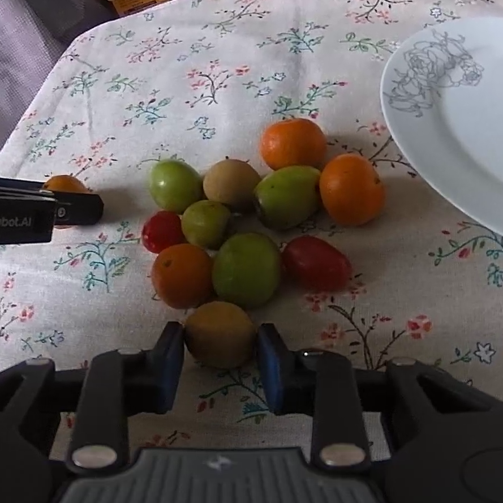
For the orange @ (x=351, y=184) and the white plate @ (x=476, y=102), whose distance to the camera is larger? the white plate
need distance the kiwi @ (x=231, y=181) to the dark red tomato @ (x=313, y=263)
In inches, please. about 2.4 inches
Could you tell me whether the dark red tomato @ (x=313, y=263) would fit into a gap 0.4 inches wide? no
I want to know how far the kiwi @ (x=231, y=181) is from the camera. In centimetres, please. about 20.7 centimetres
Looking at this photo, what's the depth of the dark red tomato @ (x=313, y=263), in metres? about 0.173 metres
